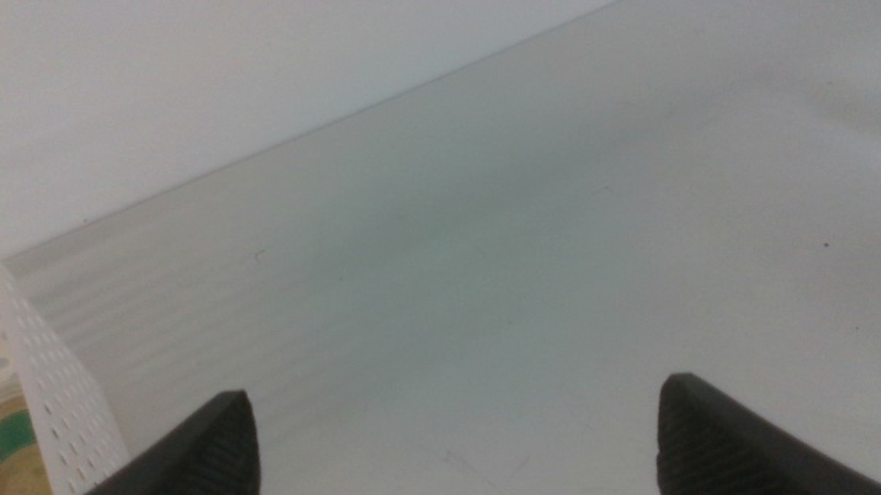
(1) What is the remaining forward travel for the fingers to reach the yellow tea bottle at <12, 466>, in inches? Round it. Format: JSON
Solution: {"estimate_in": 7}
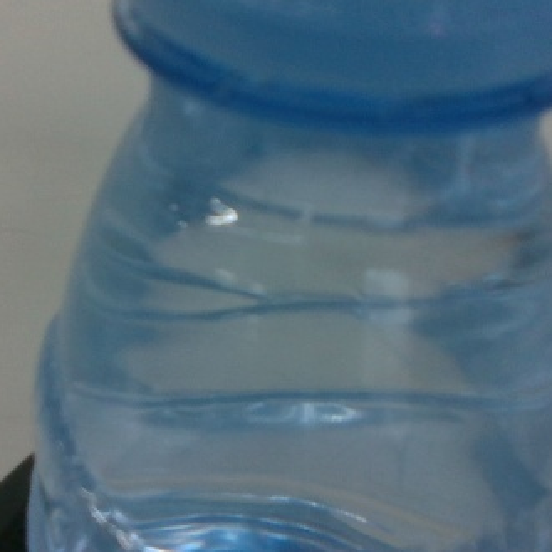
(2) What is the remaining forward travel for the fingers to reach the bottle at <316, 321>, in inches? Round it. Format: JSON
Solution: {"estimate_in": 5}
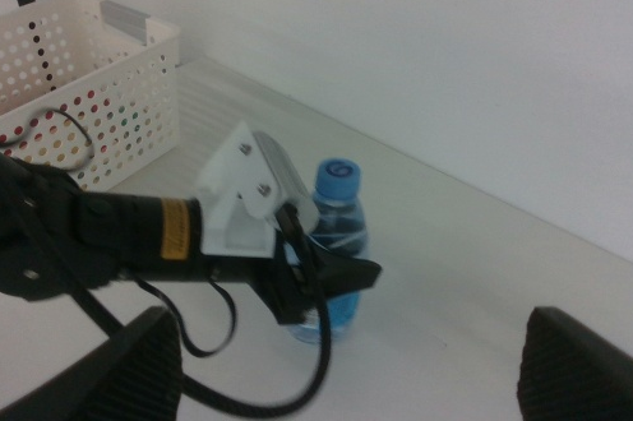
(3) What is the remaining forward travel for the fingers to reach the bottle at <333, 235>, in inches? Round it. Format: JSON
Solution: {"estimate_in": 10}
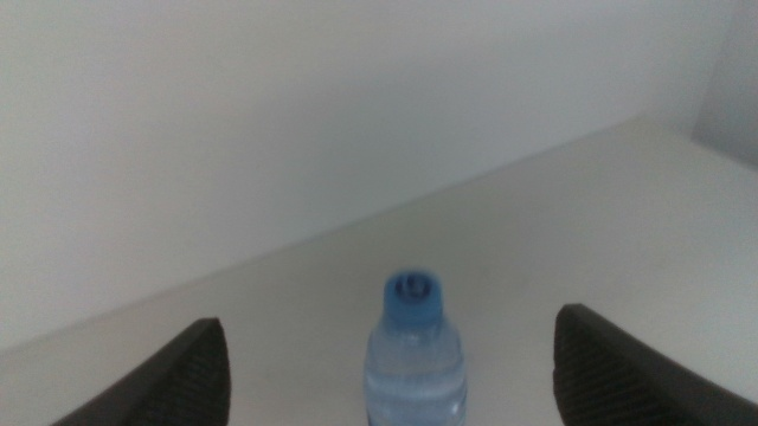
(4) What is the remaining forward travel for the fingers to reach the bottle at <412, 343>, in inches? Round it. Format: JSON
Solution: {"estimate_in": 7}
